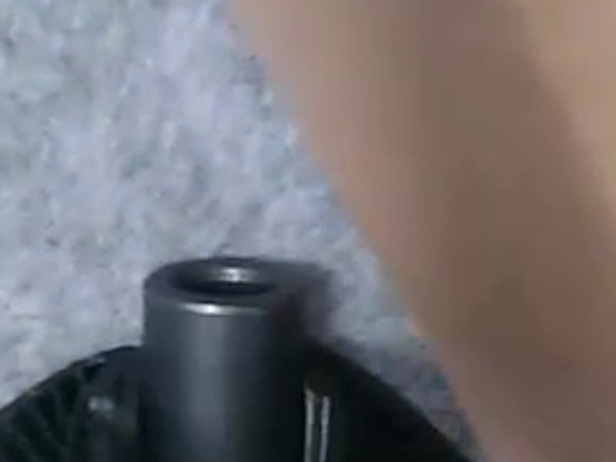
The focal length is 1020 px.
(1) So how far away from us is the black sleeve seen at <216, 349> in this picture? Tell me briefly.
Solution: The camera is 10.1 centimetres from the black sleeve seen at <216, 349>.
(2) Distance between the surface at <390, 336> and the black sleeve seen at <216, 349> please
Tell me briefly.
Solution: They're about 3.4 centimetres apart.
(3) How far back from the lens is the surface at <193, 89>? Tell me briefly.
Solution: The depth is 11.2 centimetres.
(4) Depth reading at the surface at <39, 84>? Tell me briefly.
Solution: It's about 10.7 centimetres away.
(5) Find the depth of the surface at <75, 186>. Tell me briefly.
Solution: About 11.2 centimetres.
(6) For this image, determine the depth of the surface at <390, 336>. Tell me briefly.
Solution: Around 12.9 centimetres.
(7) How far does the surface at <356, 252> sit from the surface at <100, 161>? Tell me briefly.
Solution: About 3.3 centimetres, straight-line.
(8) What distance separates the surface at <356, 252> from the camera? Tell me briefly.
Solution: Somewhere near 12.4 centimetres.
